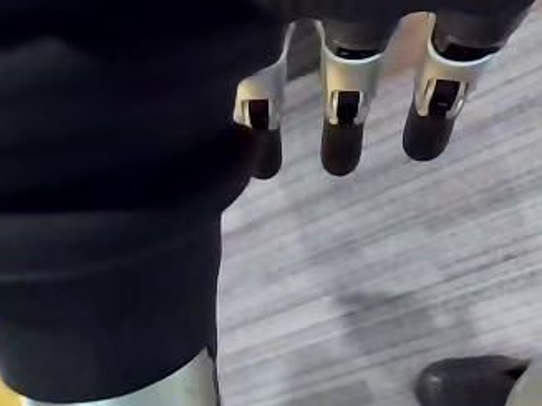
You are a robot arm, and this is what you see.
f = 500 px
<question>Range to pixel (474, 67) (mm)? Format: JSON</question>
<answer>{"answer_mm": 139}</answer>
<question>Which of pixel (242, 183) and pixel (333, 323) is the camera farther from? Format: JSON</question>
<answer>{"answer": "pixel (333, 323)"}</answer>
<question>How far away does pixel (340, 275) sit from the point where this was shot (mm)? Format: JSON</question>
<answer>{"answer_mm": 631}</answer>
